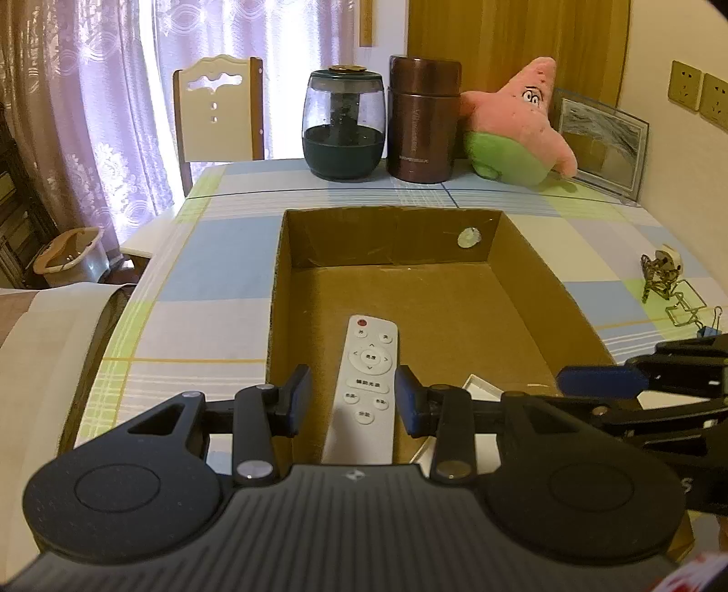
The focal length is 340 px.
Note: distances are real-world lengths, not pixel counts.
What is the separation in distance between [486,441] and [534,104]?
0.515 meters

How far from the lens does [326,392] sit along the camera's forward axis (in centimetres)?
22.4

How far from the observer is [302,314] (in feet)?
0.908

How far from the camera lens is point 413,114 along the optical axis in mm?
432

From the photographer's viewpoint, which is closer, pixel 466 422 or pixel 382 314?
pixel 466 422

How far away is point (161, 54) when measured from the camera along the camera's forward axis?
0.944 meters

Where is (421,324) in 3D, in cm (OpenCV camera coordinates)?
(5.5, 3.0, 27.5)

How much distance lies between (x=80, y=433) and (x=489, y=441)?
0.295 meters

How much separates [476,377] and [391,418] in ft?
0.241

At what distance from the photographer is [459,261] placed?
13.30 inches

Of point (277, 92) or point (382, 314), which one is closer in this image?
point (382, 314)

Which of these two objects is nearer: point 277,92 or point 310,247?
point 310,247

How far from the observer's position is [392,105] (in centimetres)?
44.3

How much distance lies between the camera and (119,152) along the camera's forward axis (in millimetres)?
1158

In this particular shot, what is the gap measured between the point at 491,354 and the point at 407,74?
381 mm

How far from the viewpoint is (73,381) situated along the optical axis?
0.494 m

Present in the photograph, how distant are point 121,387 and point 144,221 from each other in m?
1.500

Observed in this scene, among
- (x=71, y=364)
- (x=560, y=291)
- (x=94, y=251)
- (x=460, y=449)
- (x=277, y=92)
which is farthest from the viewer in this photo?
(x=94, y=251)

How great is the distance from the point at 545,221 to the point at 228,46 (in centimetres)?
125.6

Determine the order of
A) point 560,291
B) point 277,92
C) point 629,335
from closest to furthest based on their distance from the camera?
1. point 560,291
2. point 629,335
3. point 277,92

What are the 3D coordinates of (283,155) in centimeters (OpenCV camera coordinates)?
(-29.9, -55.4, 132.6)

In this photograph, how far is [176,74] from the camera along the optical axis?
35.89 inches

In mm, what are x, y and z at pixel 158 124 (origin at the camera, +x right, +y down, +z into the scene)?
(-815, -681, 1121)
